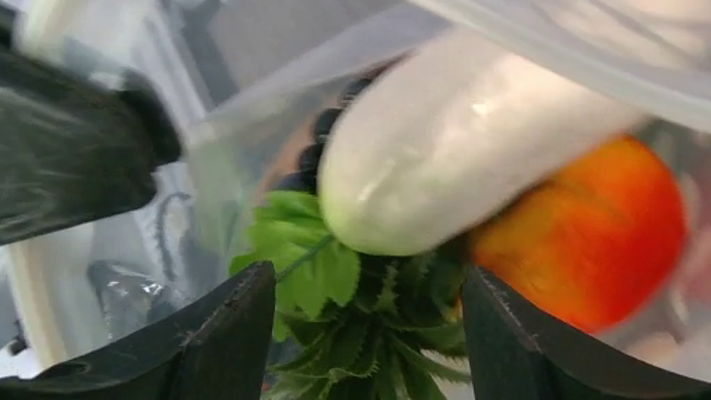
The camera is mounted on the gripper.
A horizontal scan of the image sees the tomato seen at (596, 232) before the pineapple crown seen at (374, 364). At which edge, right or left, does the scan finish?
left

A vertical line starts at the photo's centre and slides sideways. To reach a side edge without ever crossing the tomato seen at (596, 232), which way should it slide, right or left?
left

